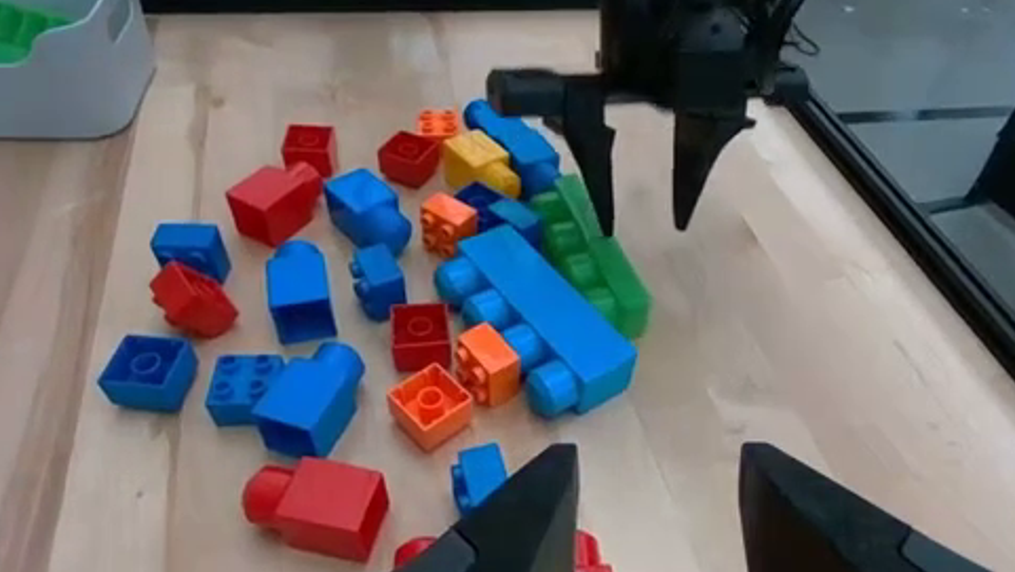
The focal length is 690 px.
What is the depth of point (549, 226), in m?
0.45
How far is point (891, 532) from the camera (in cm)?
7.4
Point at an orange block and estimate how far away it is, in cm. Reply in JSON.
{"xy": [427, 399], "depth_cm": 35.8}
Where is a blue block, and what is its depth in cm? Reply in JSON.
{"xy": [146, 380], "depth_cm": 33.6}
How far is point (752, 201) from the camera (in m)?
0.53
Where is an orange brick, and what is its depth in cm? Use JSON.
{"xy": [446, 216], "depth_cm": 43.0}
